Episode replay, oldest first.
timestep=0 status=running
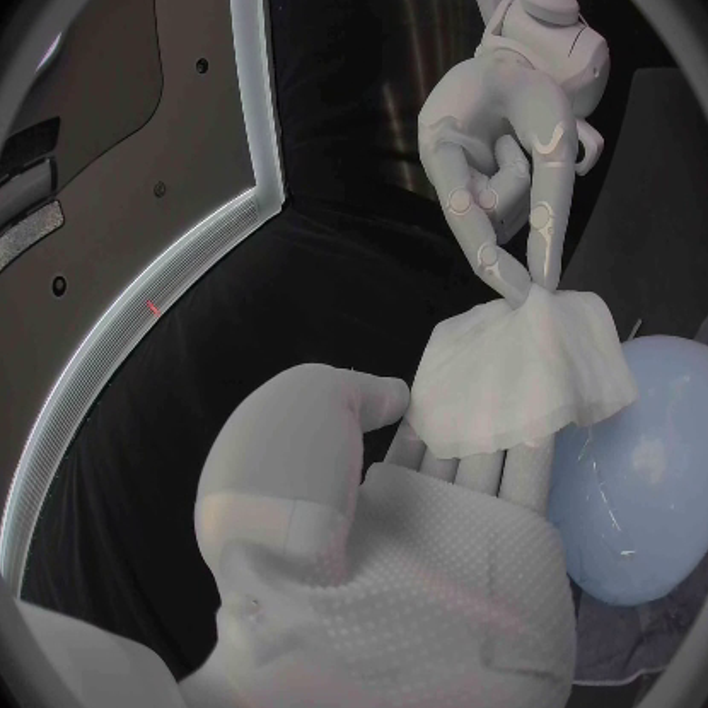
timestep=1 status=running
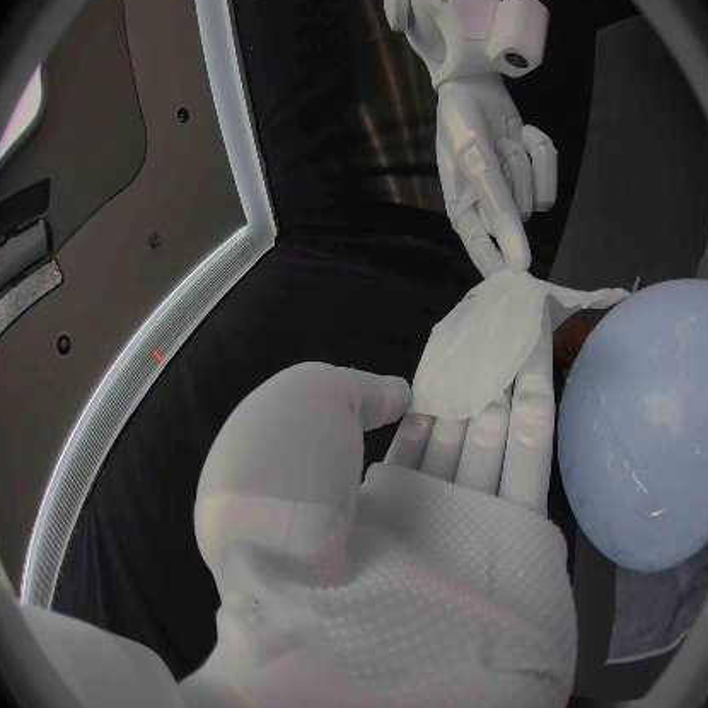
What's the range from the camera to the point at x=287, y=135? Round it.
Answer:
104cm
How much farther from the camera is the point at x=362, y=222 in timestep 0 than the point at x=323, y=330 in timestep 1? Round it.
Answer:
20cm
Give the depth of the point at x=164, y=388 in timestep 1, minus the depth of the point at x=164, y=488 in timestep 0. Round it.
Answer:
35cm
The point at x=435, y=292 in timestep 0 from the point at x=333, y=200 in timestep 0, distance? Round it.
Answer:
71cm
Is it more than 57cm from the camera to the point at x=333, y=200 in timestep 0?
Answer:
yes
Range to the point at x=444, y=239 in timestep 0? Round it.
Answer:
98cm
